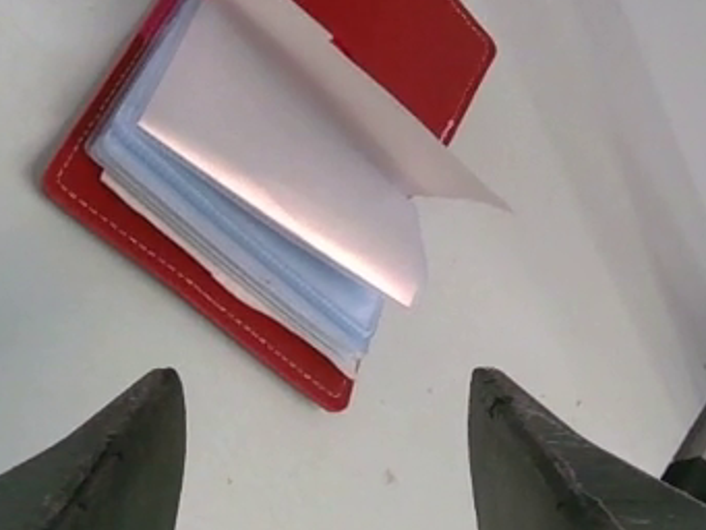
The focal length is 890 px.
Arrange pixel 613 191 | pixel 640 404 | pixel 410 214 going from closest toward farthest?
pixel 410 214 < pixel 640 404 < pixel 613 191

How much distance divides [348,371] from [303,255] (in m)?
0.036

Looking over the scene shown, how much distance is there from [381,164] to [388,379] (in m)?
0.069

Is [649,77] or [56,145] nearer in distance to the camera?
[56,145]

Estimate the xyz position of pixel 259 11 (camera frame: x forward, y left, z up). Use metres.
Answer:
(0.261, 0.027, 0.074)

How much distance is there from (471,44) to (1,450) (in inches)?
8.66

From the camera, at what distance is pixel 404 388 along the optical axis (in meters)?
0.283

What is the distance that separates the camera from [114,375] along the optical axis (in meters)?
0.209

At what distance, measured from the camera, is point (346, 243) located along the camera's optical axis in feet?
0.849

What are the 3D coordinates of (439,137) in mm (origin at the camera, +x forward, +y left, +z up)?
(310, -30, 44)

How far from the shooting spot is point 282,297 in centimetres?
23.9

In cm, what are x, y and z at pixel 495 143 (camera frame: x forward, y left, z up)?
(36.4, -5.8, 4.9)

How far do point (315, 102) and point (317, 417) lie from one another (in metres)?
0.095

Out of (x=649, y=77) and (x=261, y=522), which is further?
(x=649, y=77)

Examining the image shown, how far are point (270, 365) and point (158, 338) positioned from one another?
34 millimetres

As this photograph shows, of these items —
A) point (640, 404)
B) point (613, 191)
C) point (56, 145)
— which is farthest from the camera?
point (613, 191)

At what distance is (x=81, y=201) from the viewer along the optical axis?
0.210 meters

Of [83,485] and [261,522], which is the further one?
[261,522]

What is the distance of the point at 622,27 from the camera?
1.627 ft

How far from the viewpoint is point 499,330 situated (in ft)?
1.083

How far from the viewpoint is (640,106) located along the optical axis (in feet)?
1.591

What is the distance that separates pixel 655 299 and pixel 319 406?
0.779ft

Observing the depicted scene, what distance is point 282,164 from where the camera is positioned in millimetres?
251
